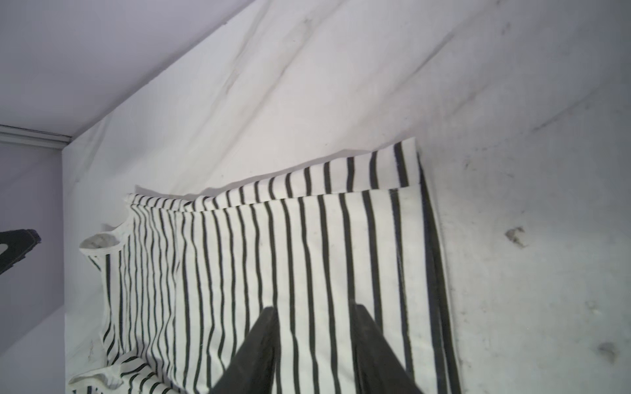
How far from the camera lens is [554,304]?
0.110 m

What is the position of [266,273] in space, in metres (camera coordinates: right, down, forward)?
(-0.043, 0.072, 0.204)

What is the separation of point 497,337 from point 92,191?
621mm

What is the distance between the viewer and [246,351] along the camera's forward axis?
0.069 m

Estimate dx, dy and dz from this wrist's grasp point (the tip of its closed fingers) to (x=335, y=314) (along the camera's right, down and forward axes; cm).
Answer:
(1.9, 3.8, 7.5)

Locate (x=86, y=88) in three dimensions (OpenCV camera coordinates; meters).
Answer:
(-0.387, -0.164, 0.379)

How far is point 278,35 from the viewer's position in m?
0.202

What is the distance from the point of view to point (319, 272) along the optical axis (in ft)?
0.579

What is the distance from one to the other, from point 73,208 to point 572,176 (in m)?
0.763

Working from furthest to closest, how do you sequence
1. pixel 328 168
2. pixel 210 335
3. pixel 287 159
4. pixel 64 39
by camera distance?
pixel 64 39, pixel 210 335, pixel 287 159, pixel 328 168

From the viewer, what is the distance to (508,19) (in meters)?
0.120

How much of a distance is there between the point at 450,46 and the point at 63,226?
79.9cm

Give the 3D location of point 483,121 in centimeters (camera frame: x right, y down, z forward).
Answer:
(9.7, -3.6, 12.5)

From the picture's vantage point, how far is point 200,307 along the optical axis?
9.93 inches

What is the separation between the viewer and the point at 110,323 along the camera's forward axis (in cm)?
38.4

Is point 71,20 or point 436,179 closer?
point 436,179

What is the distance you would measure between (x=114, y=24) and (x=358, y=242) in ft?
1.196

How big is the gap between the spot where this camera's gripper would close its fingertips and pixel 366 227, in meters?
0.080

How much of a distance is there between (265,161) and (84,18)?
275mm

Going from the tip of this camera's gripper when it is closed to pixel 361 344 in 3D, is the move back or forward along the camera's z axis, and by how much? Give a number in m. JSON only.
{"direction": "back", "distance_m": 0.022}

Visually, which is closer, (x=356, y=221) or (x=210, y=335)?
(x=356, y=221)

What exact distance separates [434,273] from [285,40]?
0.208m

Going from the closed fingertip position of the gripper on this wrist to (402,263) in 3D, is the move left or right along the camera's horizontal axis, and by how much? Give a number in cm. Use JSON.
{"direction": "right", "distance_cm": 6.0}

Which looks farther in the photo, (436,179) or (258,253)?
(258,253)

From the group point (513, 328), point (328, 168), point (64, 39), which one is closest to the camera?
point (513, 328)

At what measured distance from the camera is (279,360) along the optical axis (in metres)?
0.195

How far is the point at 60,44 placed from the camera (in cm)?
28.7
